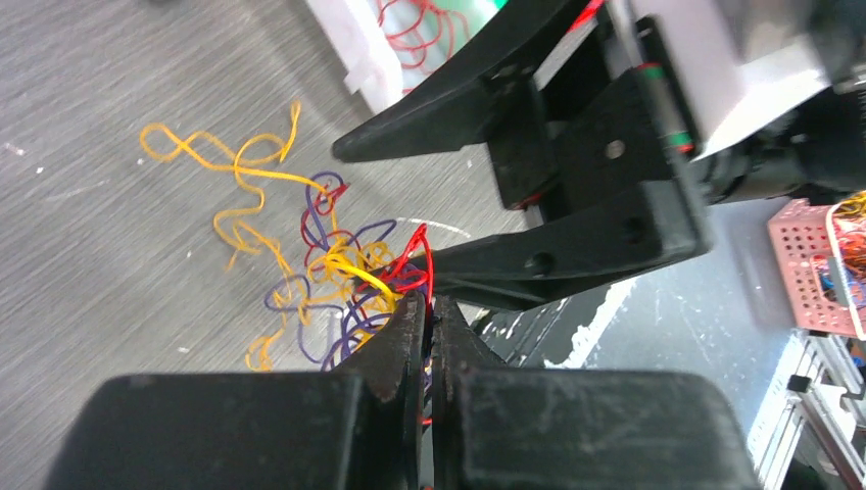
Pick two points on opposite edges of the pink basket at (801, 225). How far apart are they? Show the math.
Physical size: about 8.7 cm
Opposite edges: (784, 283), (843, 266)
Size in the image = sqrt((843 - 784)^2 + (283 - 266)^2) = 61 px
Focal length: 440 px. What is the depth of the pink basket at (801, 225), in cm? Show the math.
Distance from the camera = focal length * physical size / size in the image = 440 * 8.7 / 61 = 62.8 cm
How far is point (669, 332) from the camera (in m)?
0.570
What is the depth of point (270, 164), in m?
0.353
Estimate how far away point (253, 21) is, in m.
0.351
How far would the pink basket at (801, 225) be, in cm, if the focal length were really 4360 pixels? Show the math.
Distance from the camera = focal length * physical size / size in the image = 4360 * 8.7 / 61 = 621.8 cm
